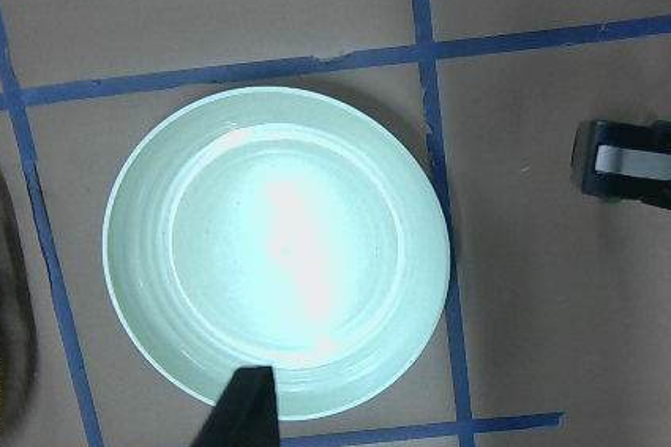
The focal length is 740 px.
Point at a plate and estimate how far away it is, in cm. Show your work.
Position in the image: (275, 234)
Opposite edges: (106, 215), (446, 287)
Size in the image = √((446 − 106)² + (287 − 215)²) = 348 px
Actual size ≈ 19.7 cm
Depth = focal length × actual size / size in the image = 740 × 19.7 / 348 = 41.9 cm
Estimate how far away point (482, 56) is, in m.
0.418
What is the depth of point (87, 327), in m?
0.457
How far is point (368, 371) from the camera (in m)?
0.443
